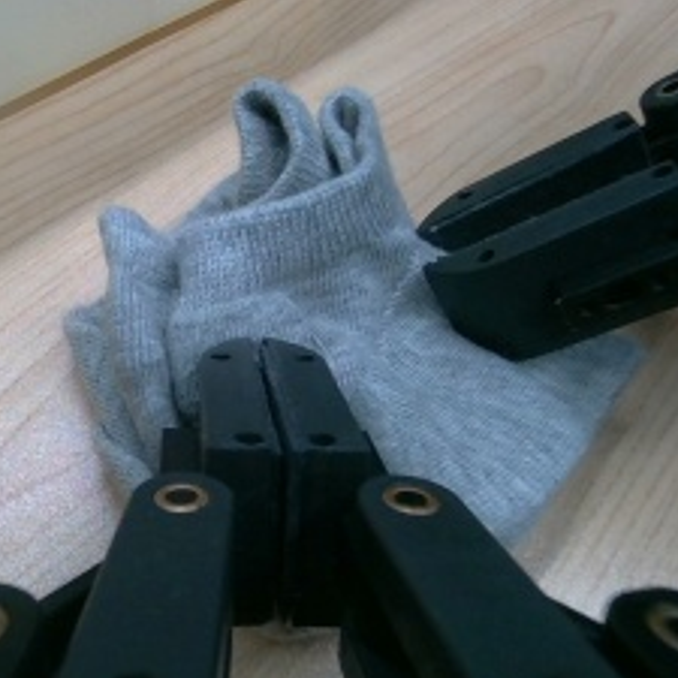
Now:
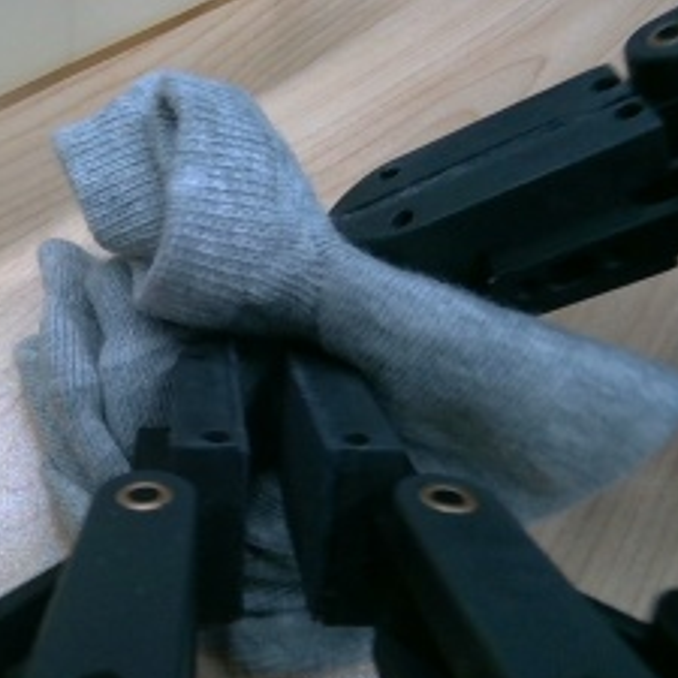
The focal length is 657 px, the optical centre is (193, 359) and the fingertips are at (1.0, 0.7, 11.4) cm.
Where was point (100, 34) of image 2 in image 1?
[175, 8]
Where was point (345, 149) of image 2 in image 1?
[413, 105]
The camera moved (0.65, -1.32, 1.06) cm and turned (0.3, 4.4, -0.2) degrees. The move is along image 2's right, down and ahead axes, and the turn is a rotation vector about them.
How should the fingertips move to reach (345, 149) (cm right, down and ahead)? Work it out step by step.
In image 1: (413, 105)
Lens distortion: small
Corrected for the turn = (413, 105) rotated by (-0.3, -4.4, 0.2) degrees = (359, 115)
Disparity in y = 115 - 149 = -34 px
Pixels from centre = 115 - 359 = -244 px
Depth = (focal length · move down - pixels from centre · move ahead) / disparity = (657 · (-1.32) - (-244) · 1.06) / (-34) = (-867.24 - (-258.64)) / (-34) = -608.6 / (-34) = 17.9 cm
Right of the camera = (x - centre x) · depth / focal length = (345 - 193) · 17.9 / 657 = 4.1 cm
Down from the camera = (y - centre y) · depth / focal length = (149 - 359) · 17.9 / 657 = -5.7 cm
Offset = (right, down, depth) - fingertips = (4.1, -5.7, 17.9) - (1.0, 0.7, 11.4) = (3.1, -6.4, 6.5) cm
Between the fingers? no
